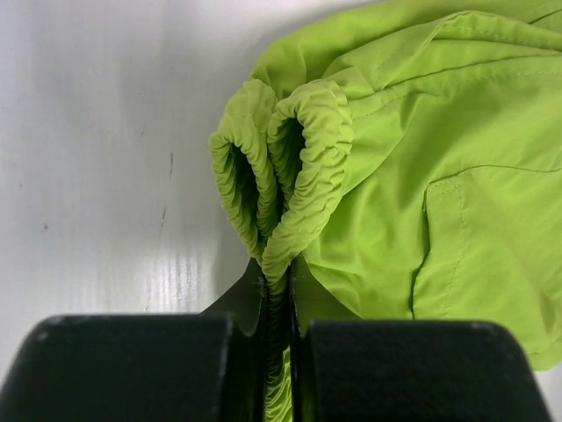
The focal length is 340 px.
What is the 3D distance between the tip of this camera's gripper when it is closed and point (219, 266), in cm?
3.3

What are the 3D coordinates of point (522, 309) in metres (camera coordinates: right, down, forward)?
(0.143, 0.058, 0.196)

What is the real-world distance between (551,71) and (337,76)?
11.4 centimetres

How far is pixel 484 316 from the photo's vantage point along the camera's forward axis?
0.191m

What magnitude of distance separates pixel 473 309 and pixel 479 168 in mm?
79

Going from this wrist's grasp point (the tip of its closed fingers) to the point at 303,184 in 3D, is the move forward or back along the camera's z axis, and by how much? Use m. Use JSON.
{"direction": "back", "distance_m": 0.040}

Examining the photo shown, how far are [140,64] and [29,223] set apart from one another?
0.248ft

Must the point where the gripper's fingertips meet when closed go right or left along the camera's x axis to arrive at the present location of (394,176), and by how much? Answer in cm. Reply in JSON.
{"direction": "right", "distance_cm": 5.7}

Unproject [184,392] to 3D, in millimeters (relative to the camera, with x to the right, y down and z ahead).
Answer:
(-8, 16, 31)

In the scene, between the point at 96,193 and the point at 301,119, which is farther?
the point at 96,193

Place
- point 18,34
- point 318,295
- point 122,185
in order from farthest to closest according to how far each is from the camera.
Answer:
point 122,185, point 18,34, point 318,295

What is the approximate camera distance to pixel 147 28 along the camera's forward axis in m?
0.129

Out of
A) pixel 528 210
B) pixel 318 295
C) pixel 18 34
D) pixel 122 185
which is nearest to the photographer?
pixel 318 295

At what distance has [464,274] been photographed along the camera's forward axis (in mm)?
180

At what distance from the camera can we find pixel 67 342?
34 millimetres

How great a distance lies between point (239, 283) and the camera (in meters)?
0.104

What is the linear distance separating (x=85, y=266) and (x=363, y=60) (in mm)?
145

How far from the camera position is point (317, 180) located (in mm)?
111

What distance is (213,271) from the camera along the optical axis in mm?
166

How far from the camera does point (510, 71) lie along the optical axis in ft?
0.526

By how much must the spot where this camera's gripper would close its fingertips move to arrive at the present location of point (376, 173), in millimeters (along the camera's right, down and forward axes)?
(47, -35, 8)

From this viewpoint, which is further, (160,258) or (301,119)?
(160,258)

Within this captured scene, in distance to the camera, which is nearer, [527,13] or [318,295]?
[318,295]

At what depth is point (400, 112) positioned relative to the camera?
151 mm

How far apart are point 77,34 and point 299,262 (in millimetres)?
112

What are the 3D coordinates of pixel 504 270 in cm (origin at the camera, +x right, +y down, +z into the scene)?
(12.6, 3.3, 18.7)
